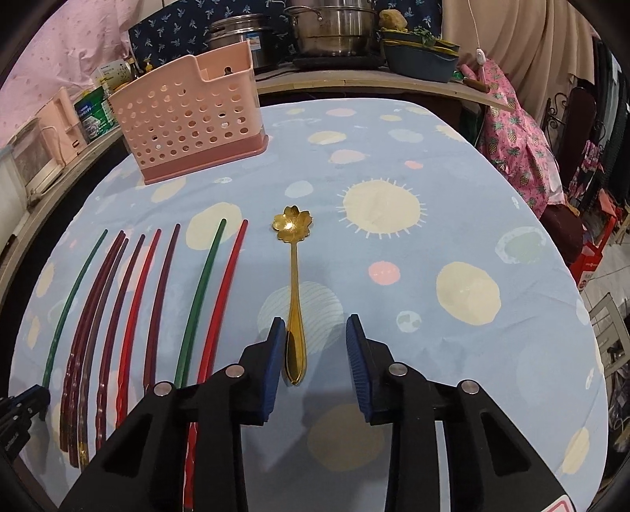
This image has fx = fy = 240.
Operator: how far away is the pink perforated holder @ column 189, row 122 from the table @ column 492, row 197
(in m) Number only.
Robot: 0.333
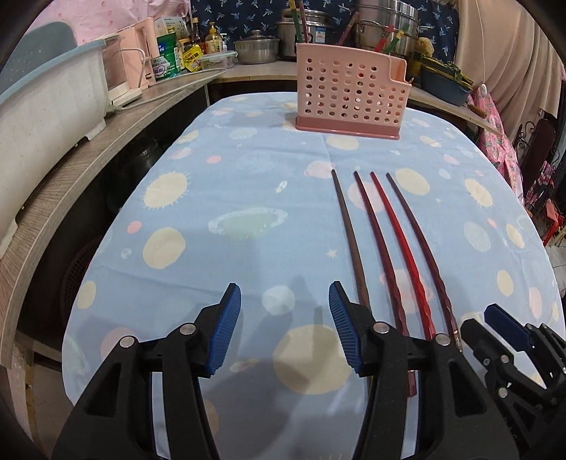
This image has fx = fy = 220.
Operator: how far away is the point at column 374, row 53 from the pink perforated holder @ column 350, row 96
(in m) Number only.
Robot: 0.082
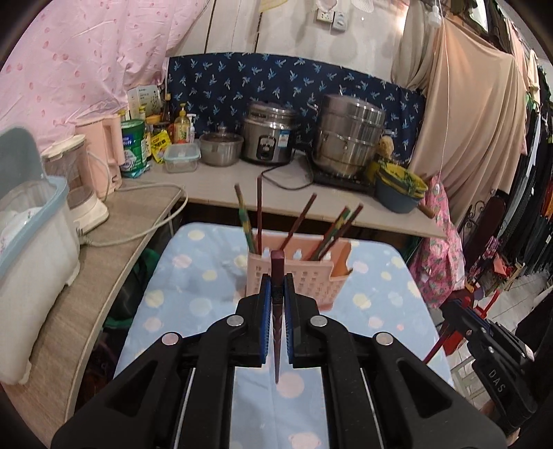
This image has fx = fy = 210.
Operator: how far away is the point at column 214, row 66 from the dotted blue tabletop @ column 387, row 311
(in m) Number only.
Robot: 1.244
